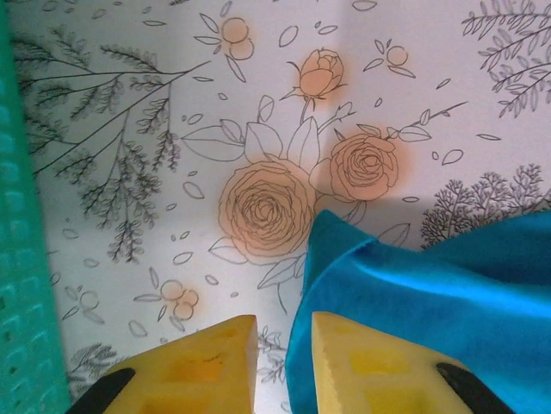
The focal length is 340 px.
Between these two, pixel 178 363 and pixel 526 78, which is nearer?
pixel 178 363

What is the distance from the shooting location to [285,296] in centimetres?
13.5

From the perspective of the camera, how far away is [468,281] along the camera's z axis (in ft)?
0.368

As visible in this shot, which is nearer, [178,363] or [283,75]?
[178,363]

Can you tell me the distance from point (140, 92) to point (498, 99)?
0.457 feet

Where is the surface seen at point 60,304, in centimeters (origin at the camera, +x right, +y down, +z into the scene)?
(-9.4, 4.2, 14.3)

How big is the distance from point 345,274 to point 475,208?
0.184 feet

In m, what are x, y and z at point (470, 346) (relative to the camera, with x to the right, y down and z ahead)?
(0.072, 0.052, 0.124)

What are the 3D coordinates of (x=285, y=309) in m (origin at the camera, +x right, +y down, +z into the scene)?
(0.003, 0.041, 0.135)

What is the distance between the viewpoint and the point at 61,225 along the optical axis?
0.141 m

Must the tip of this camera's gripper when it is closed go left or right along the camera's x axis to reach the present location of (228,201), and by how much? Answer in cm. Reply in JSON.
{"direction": "left", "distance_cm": 2.2}

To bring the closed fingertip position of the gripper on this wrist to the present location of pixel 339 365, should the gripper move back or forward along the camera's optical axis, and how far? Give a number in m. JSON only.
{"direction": "back", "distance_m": 0.030}

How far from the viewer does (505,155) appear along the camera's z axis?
125 millimetres

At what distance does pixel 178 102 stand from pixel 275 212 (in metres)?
0.059

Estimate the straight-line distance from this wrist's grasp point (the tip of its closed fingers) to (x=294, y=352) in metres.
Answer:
0.035

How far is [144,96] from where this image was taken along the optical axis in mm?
136

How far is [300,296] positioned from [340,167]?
0.053 meters

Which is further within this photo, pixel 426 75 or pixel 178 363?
pixel 426 75

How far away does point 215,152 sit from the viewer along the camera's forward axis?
0.134m

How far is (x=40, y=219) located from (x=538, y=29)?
0.677ft

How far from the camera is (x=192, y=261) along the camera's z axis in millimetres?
137

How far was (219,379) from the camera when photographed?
0.060 metres

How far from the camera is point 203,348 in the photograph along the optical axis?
0.072 m

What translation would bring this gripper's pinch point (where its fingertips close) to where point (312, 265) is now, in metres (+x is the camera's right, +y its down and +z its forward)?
(0.010, -0.014, 0.024)

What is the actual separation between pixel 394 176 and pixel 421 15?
0.061 m
